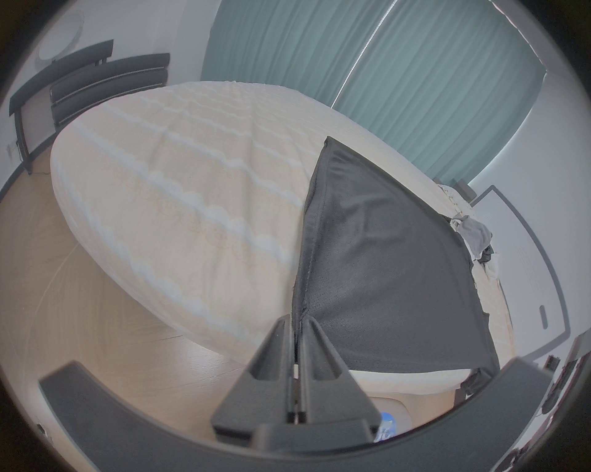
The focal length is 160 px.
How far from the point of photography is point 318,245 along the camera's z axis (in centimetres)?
14.9

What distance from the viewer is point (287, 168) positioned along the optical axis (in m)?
0.22

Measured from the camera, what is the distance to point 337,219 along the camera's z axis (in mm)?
184

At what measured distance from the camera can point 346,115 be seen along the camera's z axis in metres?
1.28

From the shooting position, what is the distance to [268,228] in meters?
0.15

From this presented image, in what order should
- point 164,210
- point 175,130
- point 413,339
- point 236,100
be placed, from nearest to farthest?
point 164,210 → point 413,339 → point 175,130 → point 236,100

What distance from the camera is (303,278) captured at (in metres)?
0.12

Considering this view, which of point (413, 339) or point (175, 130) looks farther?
point (175, 130)

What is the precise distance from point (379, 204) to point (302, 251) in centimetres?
19.3

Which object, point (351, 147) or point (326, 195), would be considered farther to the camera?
point (351, 147)

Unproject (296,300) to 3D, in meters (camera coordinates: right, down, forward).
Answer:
(0.002, 0.046, 0.110)

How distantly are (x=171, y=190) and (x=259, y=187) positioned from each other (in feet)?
0.30

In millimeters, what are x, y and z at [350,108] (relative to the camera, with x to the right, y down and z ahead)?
(535, -1216, 1225)

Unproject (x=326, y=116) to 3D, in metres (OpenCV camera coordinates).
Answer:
(0.152, -0.564, 0.639)

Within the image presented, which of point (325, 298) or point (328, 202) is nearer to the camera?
point (325, 298)

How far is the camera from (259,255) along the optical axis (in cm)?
13.0

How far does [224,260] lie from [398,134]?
6.064ft

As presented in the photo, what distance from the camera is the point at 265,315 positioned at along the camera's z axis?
0.11 meters

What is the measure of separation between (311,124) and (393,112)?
4.491 feet

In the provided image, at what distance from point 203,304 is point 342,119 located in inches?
43.56

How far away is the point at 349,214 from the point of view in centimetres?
20.0

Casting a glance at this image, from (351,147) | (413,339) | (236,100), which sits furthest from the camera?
(351,147)

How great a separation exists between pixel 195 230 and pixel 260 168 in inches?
4.70
